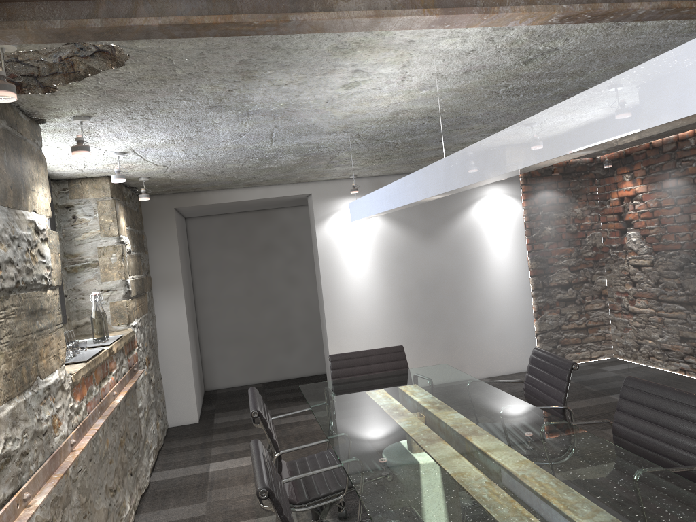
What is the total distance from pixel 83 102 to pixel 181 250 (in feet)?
11.7

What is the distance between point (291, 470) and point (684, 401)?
1759 mm

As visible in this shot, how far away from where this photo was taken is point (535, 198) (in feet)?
19.6

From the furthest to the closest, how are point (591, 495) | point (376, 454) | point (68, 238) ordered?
point (68, 238) → point (376, 454) → point (591, 495)

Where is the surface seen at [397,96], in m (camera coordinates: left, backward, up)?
(-0.23, -2.80, 0.76)

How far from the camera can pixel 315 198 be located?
19.1 feet

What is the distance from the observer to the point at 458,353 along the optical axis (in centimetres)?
612

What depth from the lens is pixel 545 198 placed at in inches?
228

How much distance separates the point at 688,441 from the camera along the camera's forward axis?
6.81 feet

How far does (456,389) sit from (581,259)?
9.21ft

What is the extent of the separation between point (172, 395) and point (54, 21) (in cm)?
464

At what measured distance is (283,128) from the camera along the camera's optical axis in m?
3.24

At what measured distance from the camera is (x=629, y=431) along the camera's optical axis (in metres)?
2.36

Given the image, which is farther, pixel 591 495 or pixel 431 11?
pixel 591 495

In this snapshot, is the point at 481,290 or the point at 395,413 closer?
the point at 395,413

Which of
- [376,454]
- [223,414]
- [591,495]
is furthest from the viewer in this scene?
[223,414]

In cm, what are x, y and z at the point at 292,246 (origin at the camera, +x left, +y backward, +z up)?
(66, -716, 17)

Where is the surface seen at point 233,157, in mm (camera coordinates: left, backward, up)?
(756, -3976, 684)

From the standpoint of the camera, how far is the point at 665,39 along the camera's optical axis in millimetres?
2329

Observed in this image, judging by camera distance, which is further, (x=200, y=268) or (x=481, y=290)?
(x=200, y=268)

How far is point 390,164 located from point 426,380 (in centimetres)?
242

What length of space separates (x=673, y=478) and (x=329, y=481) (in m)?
1.45

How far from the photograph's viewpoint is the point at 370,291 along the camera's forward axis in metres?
5.94
